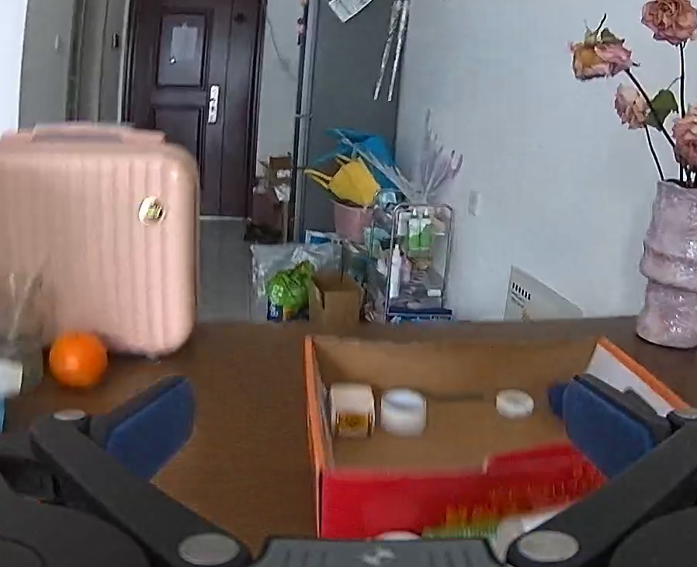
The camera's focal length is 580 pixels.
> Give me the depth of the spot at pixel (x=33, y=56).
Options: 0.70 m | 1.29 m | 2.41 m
2.41 m
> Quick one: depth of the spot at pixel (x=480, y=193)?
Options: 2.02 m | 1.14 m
2.02 m
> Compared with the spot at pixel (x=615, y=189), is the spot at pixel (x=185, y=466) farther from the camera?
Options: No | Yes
No
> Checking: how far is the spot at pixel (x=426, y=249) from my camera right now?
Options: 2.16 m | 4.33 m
2.16 m
